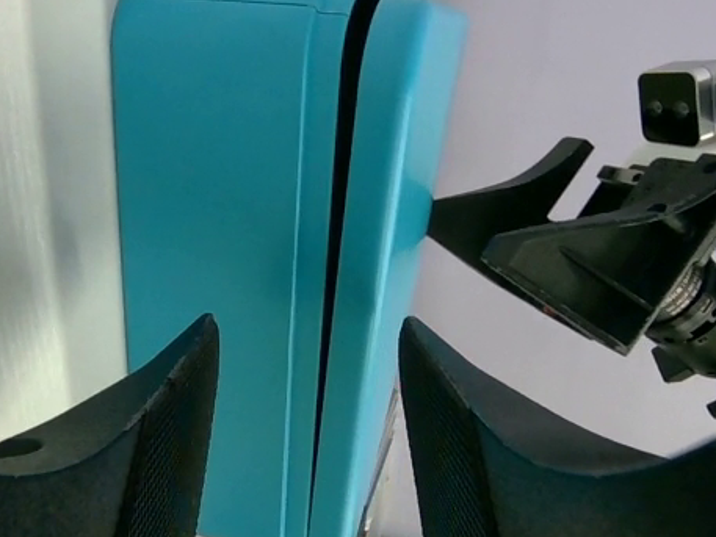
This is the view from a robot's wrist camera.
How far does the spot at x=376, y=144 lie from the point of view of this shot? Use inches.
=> approximately 5.7 inches
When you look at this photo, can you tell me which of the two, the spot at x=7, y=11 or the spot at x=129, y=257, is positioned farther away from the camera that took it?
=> the spot at x=129, y=257
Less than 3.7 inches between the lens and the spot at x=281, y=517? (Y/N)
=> N
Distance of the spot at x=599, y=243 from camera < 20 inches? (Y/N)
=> Y
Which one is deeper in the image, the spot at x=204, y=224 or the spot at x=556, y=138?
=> the spot at x=556, y=138
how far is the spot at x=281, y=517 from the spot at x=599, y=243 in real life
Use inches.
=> approximately 6.8 inches
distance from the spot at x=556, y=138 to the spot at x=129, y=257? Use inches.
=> approximately 24.9 inches
